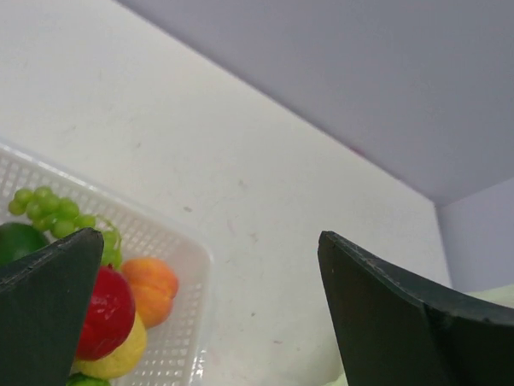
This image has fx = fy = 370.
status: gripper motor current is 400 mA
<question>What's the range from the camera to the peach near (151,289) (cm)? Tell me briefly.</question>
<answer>About 40.1 cm from the camera.</answer>
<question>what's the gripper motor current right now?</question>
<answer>the gripper motor current is 400 mA.</answer>
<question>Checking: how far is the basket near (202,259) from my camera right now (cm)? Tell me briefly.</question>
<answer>Close to 43.0 cm.</answer>
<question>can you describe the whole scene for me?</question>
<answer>a white bin holding what look like fruits and vegetables, in green, red, orange and yellow, sits on a pale surface at the left. two dark gripper fingers reach in from the bottom corners, and most of the surface between them and beyond is empty.</answer>
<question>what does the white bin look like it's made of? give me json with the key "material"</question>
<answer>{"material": "plastic"}</answer>
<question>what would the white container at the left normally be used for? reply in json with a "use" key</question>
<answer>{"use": "holding or storing things"}</answer>
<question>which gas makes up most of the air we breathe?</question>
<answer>nitrogen makes up most of the air, at about 78 percent.</answer>
